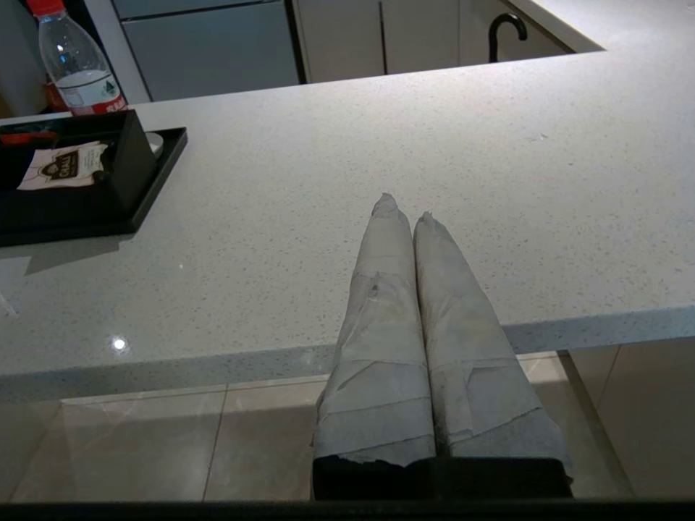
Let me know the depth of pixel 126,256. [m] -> ~0.498 meters
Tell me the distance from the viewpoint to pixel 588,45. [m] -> ~0.860 meters
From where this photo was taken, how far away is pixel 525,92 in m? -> ~0.694 meters
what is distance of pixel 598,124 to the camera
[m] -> ~0.597 meters
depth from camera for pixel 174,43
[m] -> ~1.847 meters
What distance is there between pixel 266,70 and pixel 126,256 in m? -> ~1.620 meters
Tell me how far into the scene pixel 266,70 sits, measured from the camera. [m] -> ~1.923 meters
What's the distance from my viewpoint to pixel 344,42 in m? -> ~1.911 meters
